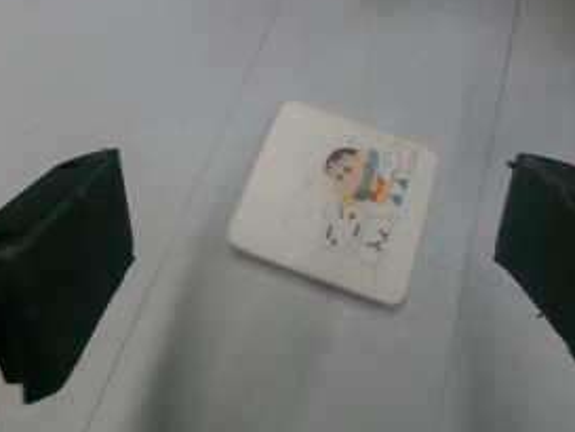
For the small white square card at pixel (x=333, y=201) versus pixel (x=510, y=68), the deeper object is pixel (x=510, y=68).
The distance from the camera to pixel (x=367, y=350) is 0.14m.
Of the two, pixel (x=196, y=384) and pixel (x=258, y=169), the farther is pixel (x=258, y=169).
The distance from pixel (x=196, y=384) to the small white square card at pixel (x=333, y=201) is 0.07m.
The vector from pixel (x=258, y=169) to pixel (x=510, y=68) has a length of 0.11m.
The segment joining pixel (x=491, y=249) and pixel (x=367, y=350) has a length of 0.06m.
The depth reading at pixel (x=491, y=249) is 0.15m.
